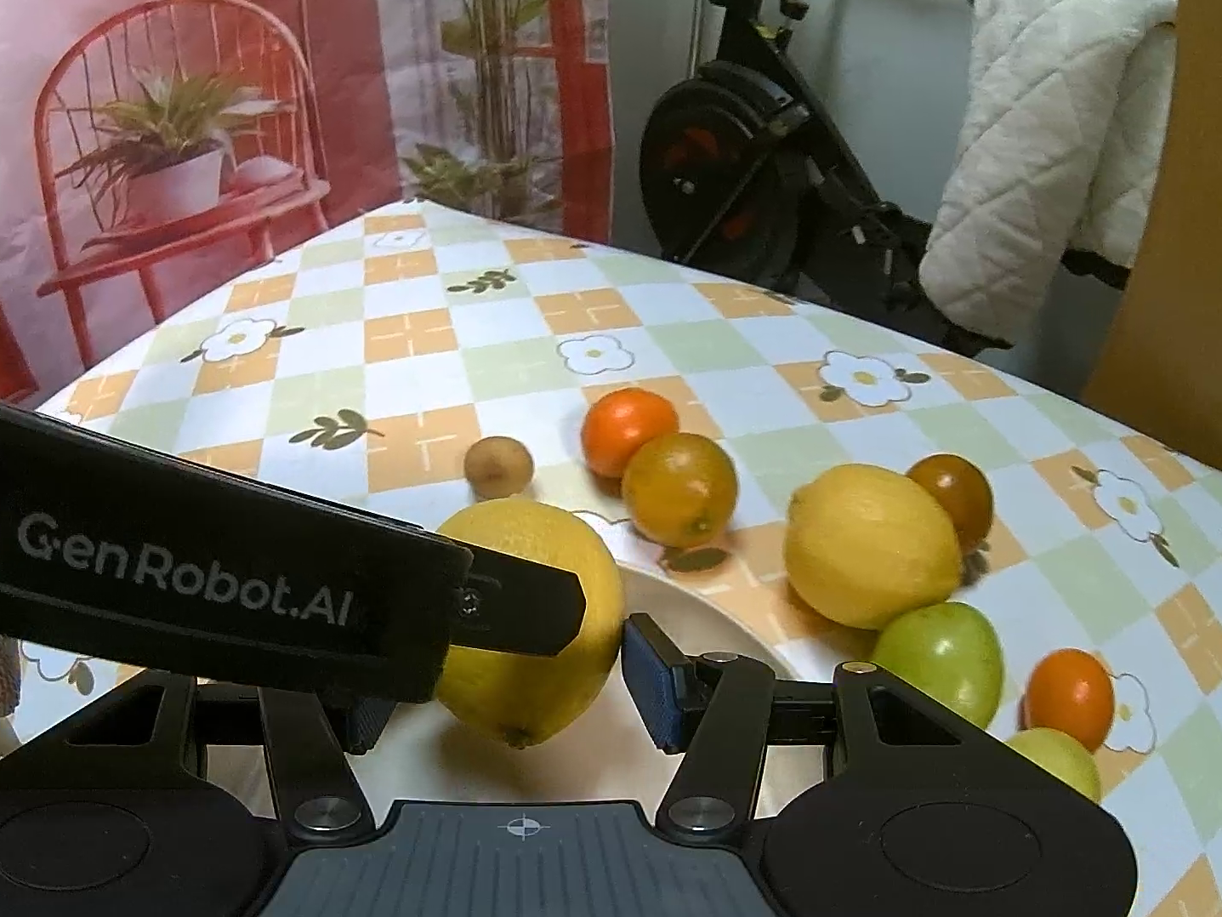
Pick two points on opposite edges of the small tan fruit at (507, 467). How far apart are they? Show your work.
True span ≈ 2.8 cm
Endpoints: (463, 467), (533, 467)
Span in the image = 533 − 463 = 70 px
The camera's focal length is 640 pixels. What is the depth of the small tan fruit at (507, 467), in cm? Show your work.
Distance from the camera = focal length × true span ÷ span in the image = 640 × 2.8 ÷ 70 = 25.6 cm
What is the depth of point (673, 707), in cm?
9.9
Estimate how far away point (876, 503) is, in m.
0.18
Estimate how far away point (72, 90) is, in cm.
56.2
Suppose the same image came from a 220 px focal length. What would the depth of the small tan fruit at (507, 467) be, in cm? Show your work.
Distance from the camera = focal length × true span ÷ span in the image = 220 × 2.8 ÷ 70 = 8.8 cm
